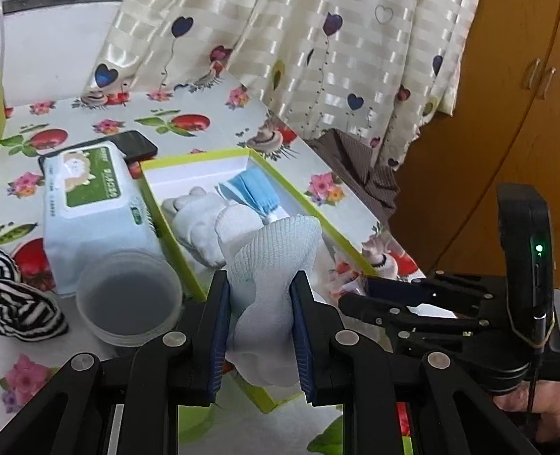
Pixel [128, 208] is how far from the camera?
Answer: ~22.1 cm
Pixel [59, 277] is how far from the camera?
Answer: ~18.1 cm
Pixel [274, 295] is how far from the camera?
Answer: ~9.7 cm
